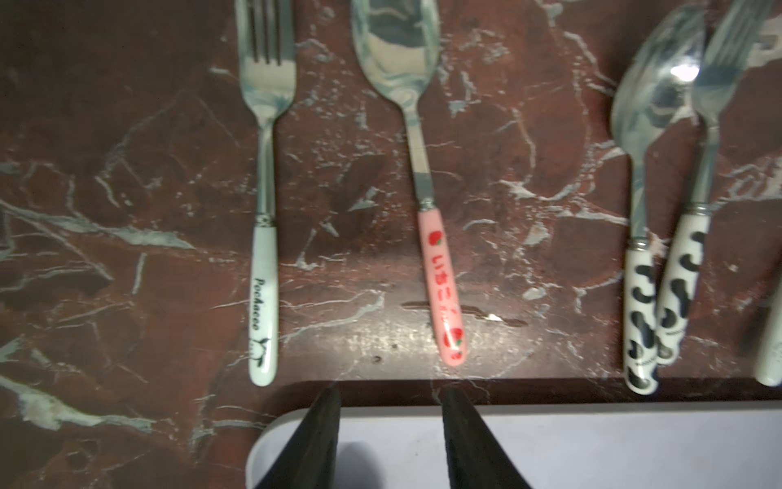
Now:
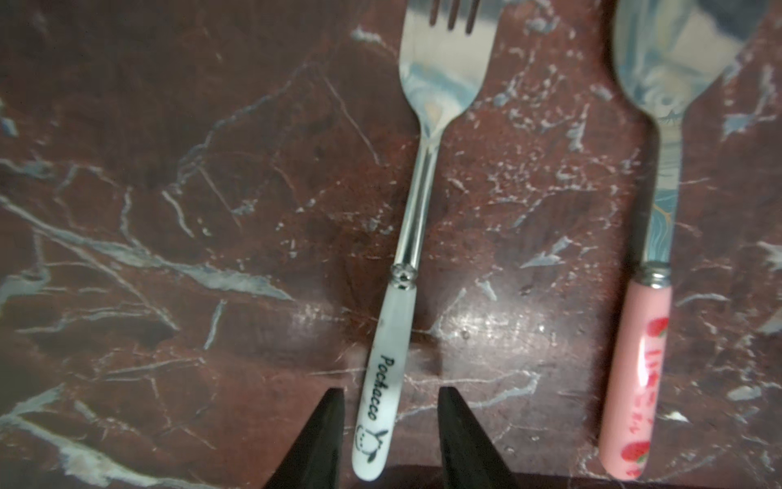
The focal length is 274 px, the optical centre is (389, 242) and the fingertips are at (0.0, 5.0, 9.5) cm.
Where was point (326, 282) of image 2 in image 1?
[216, 232]
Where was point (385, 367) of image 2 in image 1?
[259, 286]
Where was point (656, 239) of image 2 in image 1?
[422, 180]
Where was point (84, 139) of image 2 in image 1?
[40, 145]
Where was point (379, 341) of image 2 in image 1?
[254, 268]
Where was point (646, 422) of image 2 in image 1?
[451, 312]
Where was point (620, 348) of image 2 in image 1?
[424, 260]
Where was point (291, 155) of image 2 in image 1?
[181, 146]
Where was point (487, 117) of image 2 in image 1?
[302, 113]
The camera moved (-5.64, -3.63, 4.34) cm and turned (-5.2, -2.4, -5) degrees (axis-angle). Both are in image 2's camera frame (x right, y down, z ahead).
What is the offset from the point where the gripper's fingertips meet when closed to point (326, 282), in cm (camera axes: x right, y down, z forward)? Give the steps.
Match in image 1: (216, 232)
Lens distortion: small
With the camera's turn undone = (216, 232) rotated by (5.2, 2.4, 5) degrees = (233, 193)
Disparity in x = 233 - 326 = -93 px
Pixels from centre = 233 - 389 = -156 px
Depth = (focal length * move right - pixels from centre * move ahead) / disparity = (274 * (-5.64) - (-156) * 4.34) / (-93) = (-1545.36 - (-677.04)) / (-93) = -868.32 / (-93) = 9.3 cm
Right of the camera = (x - centre x) * depth / focal length = (326 - 389) * 9.3 / 274 = -2.1 cm
Down from the camera = (y - centre y) * depth / focal length = (282 - 242) * 9.3 / 274 = 1.4 cm
From the fingertips = (right, down, depth) - fingertips = (-2.1, 1.4, 9.3) - (0.0, 5.0, 9.5) = (-2.1, -3.6, -0.2) cm
Is that point where the fingertips would close? no
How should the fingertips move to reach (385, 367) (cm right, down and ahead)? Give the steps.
Match in image 1: (259, 286)
Lens distortion: small
With the camera's turn undone = (259, 286) rotated by (5.2, 2.4, 5) degrees = (272, 250)
Disparity in y = 250 - 367 = -117 px
Pixels from centre = 250 - 242 = 8 px
Depth = (focal length * move down - pixels from centre * move ahead) / disparity = (274 * (-3.63) - 8 * 4.34) / (-117) = (-994.62 - 34.72) / (-117) = -1029.34 / (-117) = 8.8 cm
Right of the camera: about -0.1 cm
Down from the camera: about 3.7 cm
From the fingertips = (right, down, depth) - fingertips = (-0.1, 3.7, 8.8) - (0.0, 5.0, 9.5) = (-0.1, -1.3, -0.7) cm
Is that point where the fingertips would close? maybe
